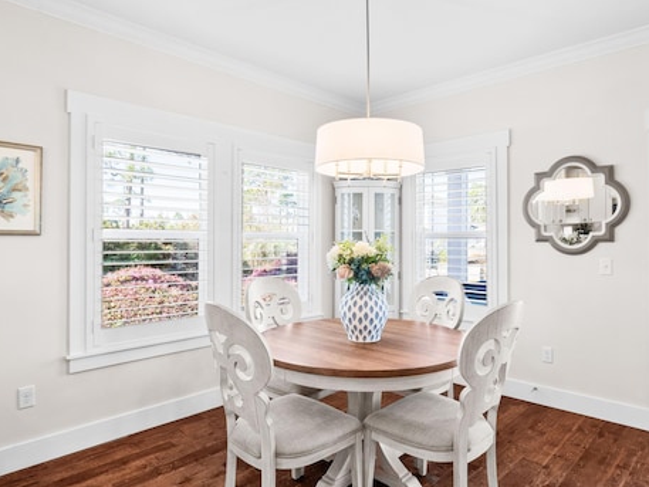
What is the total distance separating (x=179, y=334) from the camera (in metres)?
3.33

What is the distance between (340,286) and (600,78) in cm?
272

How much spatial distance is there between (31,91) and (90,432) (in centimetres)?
205

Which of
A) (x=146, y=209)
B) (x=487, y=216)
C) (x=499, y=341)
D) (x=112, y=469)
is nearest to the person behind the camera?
(x=499, y=341)

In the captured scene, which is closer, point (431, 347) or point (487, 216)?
point (431, 347)

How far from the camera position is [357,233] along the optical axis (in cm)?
432

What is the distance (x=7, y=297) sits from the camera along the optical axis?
2637 mm

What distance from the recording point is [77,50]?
9.36 ft

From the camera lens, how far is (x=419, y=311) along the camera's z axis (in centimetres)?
308

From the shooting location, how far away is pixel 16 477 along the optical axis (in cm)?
259

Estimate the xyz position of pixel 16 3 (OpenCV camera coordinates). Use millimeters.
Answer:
(-1694, -1328, 2626)

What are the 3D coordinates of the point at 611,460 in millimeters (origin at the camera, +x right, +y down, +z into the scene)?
(1669, 1263, 2538)

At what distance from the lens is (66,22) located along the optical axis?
280 centimetres

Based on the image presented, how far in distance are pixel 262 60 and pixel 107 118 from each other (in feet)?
4.05

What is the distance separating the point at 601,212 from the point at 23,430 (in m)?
3.89

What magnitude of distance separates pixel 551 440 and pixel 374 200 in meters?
2.42

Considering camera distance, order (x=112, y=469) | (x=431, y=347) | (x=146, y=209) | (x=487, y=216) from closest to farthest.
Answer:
(x=431, y=347), (x=112, y=469), (x=146, y=209), (x=487, y=216)

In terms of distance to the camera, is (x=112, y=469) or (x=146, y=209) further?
(x=146, y=209)

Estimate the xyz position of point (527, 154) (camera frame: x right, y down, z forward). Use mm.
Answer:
(1617, -711, 3485)

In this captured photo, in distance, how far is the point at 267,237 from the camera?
3.89 meters

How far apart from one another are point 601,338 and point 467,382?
1959 millimetres

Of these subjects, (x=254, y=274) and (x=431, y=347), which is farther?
(x=254, y=274)

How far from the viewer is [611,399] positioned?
308 cm
